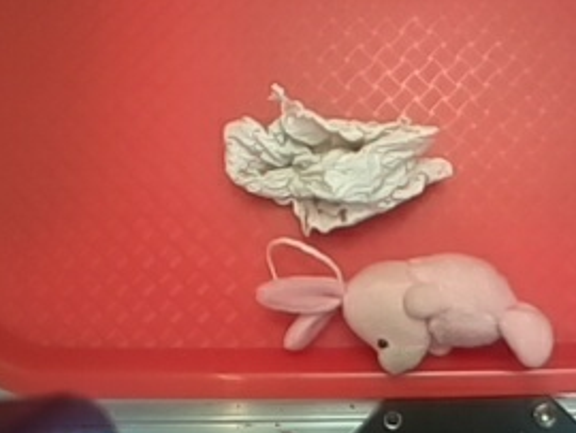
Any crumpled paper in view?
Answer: Yes.
